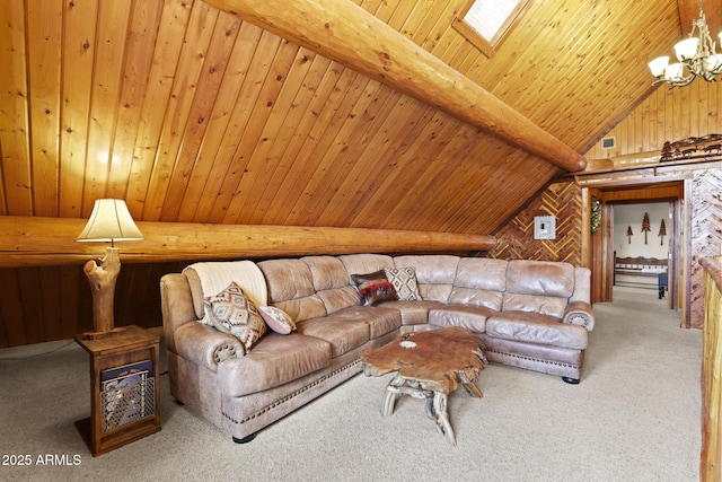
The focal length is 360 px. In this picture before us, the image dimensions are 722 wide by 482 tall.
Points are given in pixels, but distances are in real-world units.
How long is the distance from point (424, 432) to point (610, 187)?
19.7ft

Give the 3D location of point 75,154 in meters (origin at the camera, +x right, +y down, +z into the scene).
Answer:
(-1.86, -0.57, 2.34)

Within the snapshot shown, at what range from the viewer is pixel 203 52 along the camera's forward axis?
7.23ft

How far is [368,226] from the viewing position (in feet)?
16.0

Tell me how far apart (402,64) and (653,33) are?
12.0ft

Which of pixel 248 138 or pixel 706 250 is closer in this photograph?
pixel 248 138

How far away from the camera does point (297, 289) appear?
3484 millimetres

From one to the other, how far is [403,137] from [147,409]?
3.11 m

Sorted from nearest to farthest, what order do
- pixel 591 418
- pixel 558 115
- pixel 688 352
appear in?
pixel 591 418, pixel 688 352, pixel 558 115

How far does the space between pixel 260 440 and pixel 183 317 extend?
102 cm

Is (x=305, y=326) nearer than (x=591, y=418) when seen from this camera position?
No

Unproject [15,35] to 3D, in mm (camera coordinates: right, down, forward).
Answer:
(-1688, -1002, 1755)

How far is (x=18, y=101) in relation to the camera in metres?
1.98

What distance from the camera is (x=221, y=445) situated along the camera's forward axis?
7.00 feet

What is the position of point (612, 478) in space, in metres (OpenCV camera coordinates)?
(1.30, 1.23, 1.87)

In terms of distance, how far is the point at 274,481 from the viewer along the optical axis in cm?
183

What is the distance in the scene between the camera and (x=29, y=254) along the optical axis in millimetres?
2496

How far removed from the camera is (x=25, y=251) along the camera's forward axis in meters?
2.47

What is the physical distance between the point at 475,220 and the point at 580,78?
2676 mm

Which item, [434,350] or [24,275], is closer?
[434,350]

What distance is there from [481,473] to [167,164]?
289 cm

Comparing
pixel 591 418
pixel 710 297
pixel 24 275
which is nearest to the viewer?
pixel 710 297

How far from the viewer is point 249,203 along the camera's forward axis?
3.45m
